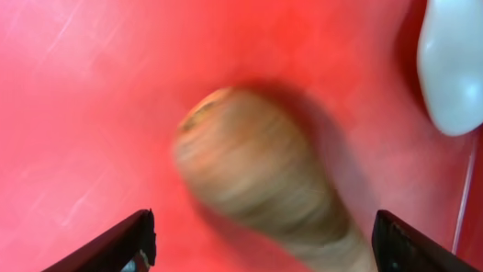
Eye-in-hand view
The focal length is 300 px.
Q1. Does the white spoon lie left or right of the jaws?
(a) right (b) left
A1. a

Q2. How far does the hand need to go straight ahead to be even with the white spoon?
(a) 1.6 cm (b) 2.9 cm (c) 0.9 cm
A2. b

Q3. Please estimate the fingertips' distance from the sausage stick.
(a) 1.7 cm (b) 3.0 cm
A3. a

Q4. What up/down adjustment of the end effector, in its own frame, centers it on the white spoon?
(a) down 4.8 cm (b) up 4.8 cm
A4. b

